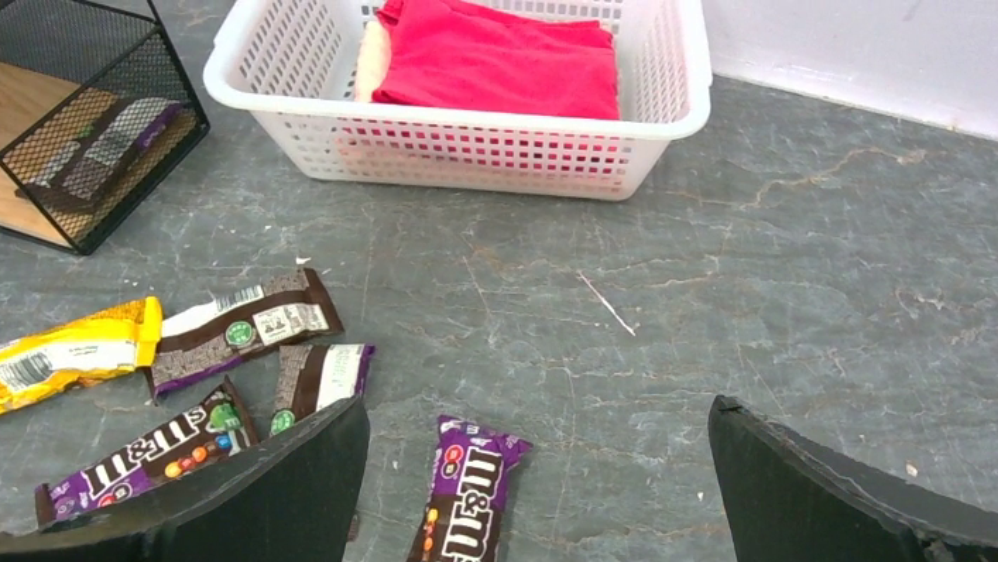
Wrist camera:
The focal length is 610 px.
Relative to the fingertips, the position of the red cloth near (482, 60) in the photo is higher.
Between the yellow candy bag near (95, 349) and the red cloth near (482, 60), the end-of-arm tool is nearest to the yellow candy bag.
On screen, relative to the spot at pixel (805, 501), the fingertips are higher.
